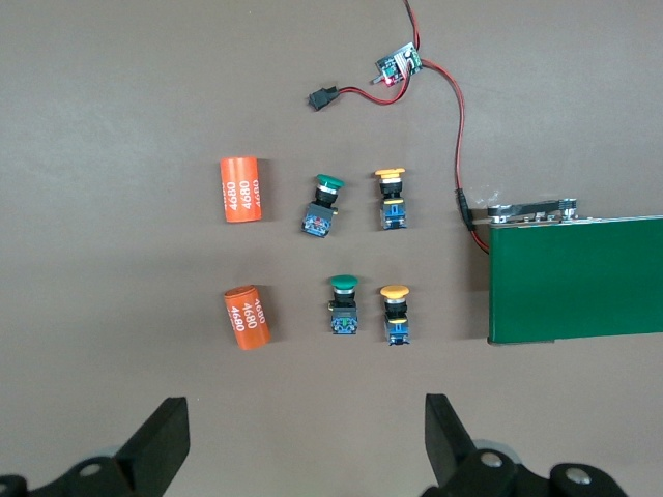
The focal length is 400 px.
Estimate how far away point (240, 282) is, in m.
0.57
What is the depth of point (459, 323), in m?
0.58
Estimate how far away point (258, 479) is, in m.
0.63
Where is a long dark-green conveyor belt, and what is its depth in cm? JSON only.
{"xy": [574, 279], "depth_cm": 49.5}
